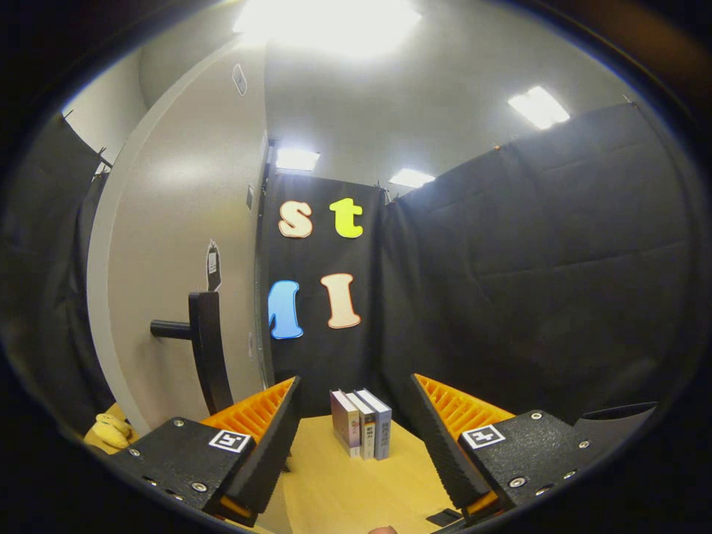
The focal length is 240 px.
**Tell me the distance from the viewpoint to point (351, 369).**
The depth is 993 millimeters.

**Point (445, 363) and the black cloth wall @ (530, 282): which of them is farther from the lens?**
Point (445, 363) is the farther one.

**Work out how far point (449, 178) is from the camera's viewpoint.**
I'd say 902 millimeters.

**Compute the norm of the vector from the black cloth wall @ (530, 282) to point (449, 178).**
That's roughly 587 millimeters.

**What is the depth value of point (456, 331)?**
805 millimeters from the camera.

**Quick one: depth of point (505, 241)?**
Estimated at 671 millimeters.

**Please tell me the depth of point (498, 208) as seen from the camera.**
I'd estimate 697 millimeters.

